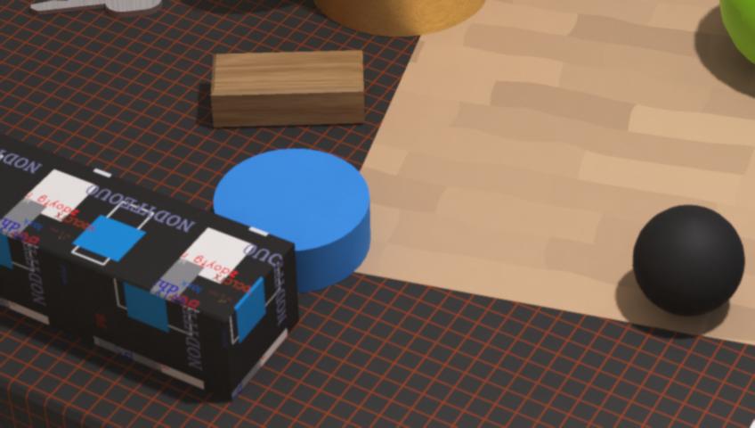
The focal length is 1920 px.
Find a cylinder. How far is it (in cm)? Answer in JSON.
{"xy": [303, 209], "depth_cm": 71.0}
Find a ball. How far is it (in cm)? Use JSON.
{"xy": [688, 260], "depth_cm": 66.8}
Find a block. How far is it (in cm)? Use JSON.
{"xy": [288, 88], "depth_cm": 76.9}
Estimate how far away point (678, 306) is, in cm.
67.7
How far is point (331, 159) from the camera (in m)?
0.732
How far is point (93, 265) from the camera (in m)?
0.662
